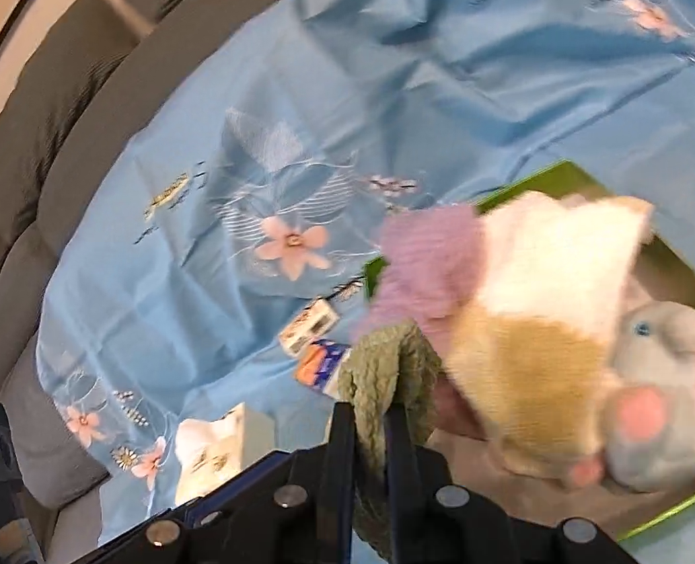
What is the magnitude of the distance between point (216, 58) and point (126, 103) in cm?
24.8

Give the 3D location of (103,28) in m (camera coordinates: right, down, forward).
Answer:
(-0.515, -0.538, 0.631)

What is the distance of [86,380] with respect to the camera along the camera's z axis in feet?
2.15

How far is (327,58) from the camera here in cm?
40.9

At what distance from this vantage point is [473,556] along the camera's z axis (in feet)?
0.19

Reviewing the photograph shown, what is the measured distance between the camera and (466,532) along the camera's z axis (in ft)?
0.21

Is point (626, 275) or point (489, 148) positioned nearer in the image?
point (626, 275)

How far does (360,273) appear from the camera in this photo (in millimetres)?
528

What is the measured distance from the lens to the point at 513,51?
400 millimetres

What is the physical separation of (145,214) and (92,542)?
668mm

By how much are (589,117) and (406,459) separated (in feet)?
1.58

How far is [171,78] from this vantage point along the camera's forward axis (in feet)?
1.83

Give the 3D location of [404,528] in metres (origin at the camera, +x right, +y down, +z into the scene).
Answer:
(0.011, 0.048, 0.070)

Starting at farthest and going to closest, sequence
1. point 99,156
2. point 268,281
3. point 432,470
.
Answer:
1. point 99,156
2. point 268,281
3. point 432,470

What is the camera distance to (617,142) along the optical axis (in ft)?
1.15

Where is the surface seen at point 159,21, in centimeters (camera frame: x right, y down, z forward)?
(-35.3, -48.7, 59.5)

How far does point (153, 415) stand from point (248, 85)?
0.57m

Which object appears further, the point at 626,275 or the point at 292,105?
the point at 292,105

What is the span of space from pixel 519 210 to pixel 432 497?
6.56 inches

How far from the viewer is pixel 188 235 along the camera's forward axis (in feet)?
1.65

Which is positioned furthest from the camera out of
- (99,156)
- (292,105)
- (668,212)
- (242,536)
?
(99,156)

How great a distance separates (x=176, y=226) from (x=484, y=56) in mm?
434
